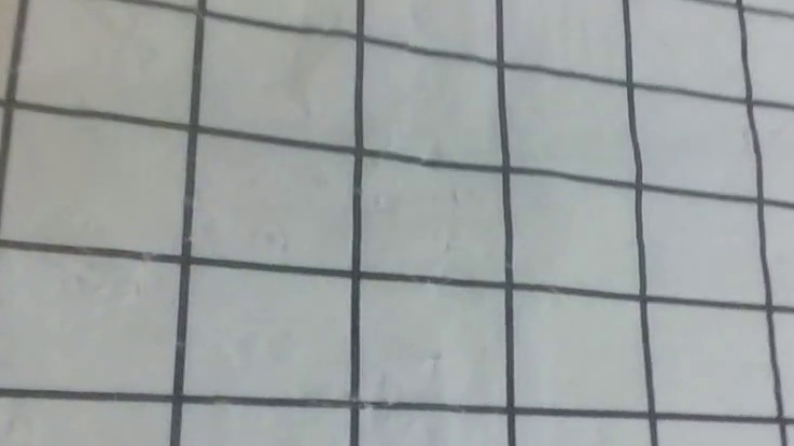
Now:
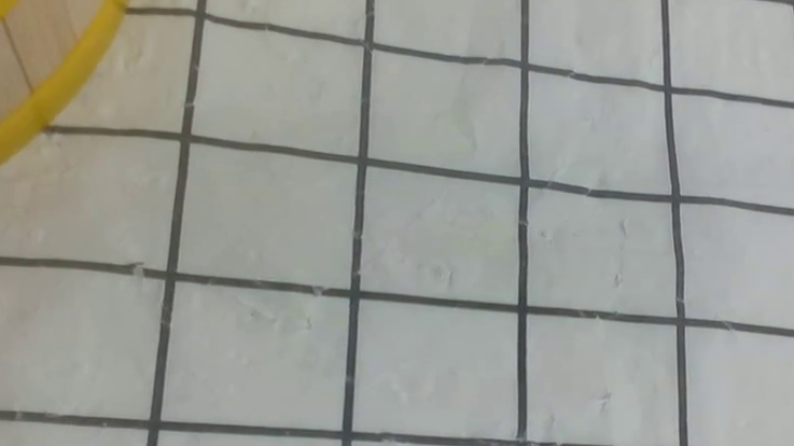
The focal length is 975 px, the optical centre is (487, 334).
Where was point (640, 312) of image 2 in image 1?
[470, 277]
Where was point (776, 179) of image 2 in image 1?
[600, 152]
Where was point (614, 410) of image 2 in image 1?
[445, 370]
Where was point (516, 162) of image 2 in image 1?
[350, 131]
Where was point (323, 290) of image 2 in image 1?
[153, 256]
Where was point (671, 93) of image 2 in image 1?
[503, 68]
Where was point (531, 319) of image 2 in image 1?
[365, 284]
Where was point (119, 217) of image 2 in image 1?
out of view
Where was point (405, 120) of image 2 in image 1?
[239, 88]
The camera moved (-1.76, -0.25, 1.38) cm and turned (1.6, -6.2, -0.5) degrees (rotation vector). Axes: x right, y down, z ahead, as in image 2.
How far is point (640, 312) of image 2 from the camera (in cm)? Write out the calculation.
Same point in image 1: (470, 277)
Lens distortion: small
Without the rotation = (470, 277) rotated by (-1.6, 6.2, 0.5) degrees = (576, 304)
Shift in x = 576 − 640 = -64 px
Pixels from centre = 576 − 487 = 89 px
Depth = (focal length × move right − pixels from centre × move ahead) ÷ shift = (975 × (-1.76) − 89 × 1.38) ÷ (-64) = (-1716 − 122.82) ÷ (-64) = -1838.82 ÷ (-64) = 28.7 cm
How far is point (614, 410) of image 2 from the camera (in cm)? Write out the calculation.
Same point in image 1: (445, 370)
Lens distortion: small
Without the rotation = (445, 370) rotated by (-1.6, 6.2, 0.5) degrees = (550, 397)
Shift in x = 550 − 614 = -64 px
Pixels from centre = 550 − 487 = 63 px
Depth = (focal length × move right − pixels from centre × move ahead) ÷ shift = (975 × (-1.76) − 63 × 1.38) ÷ (-64) = (-1716 − 86.94) ÷ (-64) = -1802.94 ÷ (-64) = 28.2 cm
